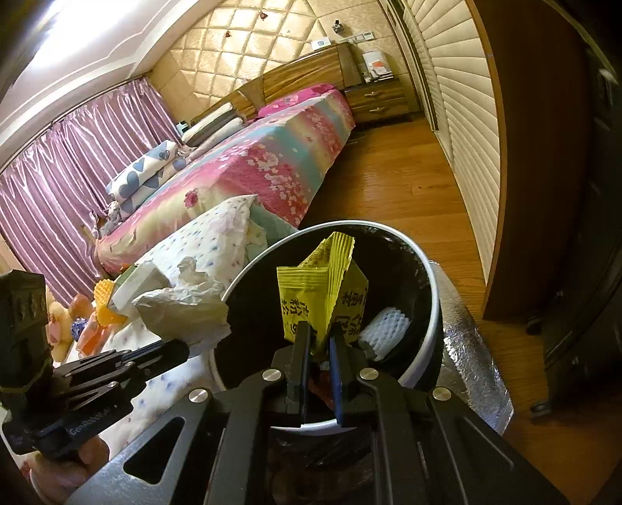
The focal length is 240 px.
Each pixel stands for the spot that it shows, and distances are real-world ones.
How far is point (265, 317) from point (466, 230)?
2.611 feet

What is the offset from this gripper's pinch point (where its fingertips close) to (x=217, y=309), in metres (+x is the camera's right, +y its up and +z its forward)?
(-0.071, 0.007, 0.029)

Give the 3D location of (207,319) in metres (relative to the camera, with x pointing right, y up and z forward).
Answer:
(-0.077, -0.037, 0.155)

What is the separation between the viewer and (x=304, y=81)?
5.952 ft

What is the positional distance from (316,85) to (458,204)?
1.615 meters

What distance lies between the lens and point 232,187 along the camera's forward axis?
671 millimetres

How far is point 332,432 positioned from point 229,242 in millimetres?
263

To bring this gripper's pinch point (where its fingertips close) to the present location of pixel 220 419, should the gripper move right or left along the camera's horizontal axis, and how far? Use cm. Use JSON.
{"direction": "left", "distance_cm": 3.2}

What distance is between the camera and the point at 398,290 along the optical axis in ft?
0.769

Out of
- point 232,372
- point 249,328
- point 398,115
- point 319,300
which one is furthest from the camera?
point 398,115

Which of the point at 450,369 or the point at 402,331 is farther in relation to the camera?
the point at 450,369

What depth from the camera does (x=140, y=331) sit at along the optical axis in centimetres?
22.9

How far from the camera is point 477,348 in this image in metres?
0.306

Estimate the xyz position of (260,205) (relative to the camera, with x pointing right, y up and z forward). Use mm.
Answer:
(-112, 123, 464)

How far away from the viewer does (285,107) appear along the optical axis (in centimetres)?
168.4

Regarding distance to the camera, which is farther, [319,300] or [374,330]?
[374,330]

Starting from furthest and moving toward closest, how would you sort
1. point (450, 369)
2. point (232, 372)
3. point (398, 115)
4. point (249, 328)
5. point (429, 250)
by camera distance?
1. point (398, 115)
2. point (429, 250)
3. point (450, 369)
4. point (249, 328)
5. point (232, 372)

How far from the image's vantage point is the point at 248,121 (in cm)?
207.0

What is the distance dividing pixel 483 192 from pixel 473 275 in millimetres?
251

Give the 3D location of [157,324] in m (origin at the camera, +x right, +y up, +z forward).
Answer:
(-0.111, -0.040, 0.139)

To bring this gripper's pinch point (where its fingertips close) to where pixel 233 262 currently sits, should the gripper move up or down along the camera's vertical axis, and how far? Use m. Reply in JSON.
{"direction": "up", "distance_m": 0.042}

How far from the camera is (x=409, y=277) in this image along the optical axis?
19.9 cm

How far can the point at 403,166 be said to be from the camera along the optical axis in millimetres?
1216

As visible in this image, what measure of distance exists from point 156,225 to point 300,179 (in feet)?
2.035

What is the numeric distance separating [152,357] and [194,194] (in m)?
0.657

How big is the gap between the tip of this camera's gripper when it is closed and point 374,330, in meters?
0.159

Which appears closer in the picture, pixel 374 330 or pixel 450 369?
pixel 374 330
